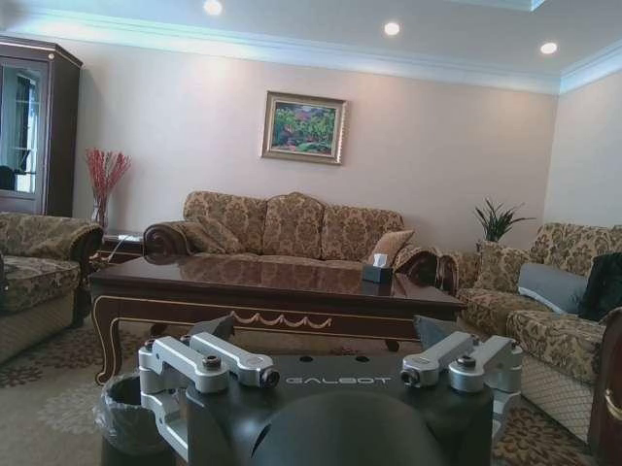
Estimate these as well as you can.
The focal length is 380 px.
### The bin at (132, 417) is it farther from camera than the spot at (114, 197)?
no

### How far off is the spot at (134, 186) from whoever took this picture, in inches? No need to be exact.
146 inches

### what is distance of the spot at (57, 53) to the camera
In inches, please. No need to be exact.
127 inches

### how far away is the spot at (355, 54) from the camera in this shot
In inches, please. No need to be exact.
148 inches

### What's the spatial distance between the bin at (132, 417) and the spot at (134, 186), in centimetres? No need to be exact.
307 centimetres

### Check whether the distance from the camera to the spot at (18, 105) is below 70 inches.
no

